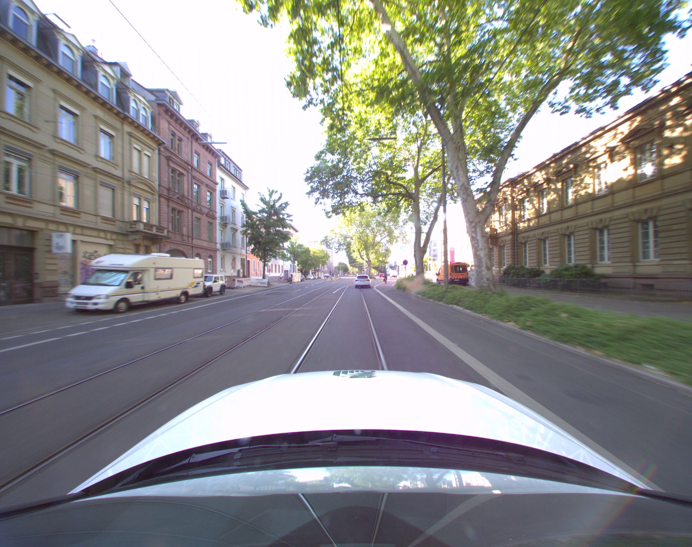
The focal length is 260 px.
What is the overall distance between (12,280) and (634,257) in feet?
109

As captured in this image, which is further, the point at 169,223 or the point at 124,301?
the point at 169,223

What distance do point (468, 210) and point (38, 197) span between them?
71.0ft

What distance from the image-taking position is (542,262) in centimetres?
2224

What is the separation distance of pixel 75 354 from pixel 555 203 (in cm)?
2747

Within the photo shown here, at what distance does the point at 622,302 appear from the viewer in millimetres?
10963

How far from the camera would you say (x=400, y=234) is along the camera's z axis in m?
65.6

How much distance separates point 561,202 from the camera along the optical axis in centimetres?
1987

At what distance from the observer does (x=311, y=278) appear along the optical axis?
251 ft

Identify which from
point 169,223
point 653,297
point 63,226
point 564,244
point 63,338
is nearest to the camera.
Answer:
point 63,338

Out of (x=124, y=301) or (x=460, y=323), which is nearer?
(x=460, y=323)

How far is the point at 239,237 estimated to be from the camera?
3885 centimetres

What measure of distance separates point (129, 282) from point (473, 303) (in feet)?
52.5

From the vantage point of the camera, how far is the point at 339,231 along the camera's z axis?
6405 centimetres

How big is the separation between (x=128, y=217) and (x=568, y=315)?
2574 cm

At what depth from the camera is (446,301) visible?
487 inches

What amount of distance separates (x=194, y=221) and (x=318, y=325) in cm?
2698

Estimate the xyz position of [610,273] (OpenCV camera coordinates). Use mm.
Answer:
(16061, 121, 16041)

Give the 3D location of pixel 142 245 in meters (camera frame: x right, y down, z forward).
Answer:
(-16.58, -2.08, 20.62)

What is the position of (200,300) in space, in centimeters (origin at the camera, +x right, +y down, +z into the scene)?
(-1040, 195, 1788)

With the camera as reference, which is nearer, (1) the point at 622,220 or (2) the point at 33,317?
(2) the point at 33,317

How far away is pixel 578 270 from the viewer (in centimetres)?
1540

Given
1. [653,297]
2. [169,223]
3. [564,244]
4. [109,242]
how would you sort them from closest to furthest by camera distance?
[653,297] < [109,242] < [564,244] < [169,223]
